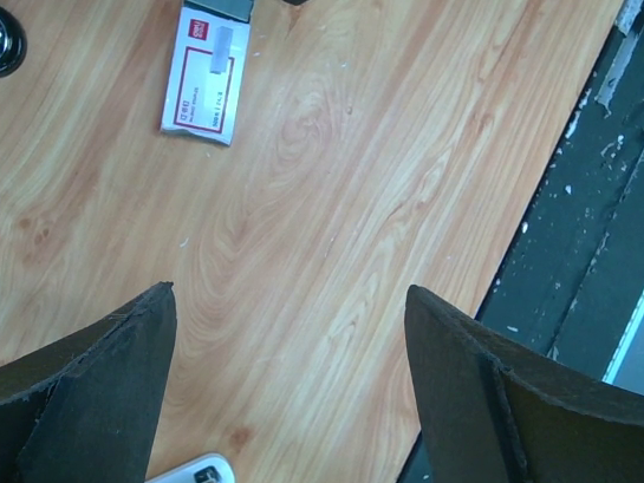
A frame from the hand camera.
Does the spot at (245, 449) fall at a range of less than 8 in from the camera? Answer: Nope.
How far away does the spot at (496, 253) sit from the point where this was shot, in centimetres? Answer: It's roughly 35.7 cm from the lens.
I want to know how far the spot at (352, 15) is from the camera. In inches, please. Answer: 12.2 in, roughly.
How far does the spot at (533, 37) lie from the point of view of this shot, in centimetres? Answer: Roughly 34.9 cm.
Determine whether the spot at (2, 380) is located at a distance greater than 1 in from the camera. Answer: Yep.
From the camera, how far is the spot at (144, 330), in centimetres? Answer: 11.3 cm or so.
